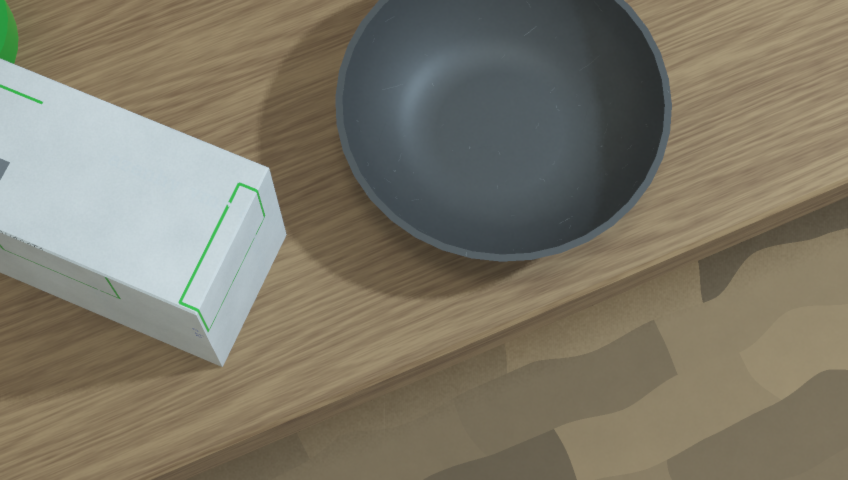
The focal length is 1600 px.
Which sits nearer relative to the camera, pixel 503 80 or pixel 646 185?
pixel 646 185

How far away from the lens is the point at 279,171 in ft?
2.291

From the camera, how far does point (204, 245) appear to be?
0.602 m

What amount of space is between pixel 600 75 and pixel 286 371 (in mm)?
188

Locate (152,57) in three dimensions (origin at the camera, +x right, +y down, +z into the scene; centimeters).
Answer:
(-12.2, -8.2, 71.6)

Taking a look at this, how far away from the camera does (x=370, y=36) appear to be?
0.684 metres

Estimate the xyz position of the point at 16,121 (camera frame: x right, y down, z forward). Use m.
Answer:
(-0.158, -0.046, 0.618)

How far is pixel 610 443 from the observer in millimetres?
1407

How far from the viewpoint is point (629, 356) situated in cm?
143.2

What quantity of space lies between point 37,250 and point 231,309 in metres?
0.082

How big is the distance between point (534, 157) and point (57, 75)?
216 mm

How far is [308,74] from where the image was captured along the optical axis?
2.340ft

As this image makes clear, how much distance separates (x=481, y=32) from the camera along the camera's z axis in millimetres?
709

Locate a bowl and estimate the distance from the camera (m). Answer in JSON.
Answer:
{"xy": [503, 120], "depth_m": 0.701}

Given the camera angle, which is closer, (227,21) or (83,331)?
(83,331)

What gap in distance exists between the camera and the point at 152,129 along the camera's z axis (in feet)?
2.024

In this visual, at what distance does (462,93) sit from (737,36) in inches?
5.03
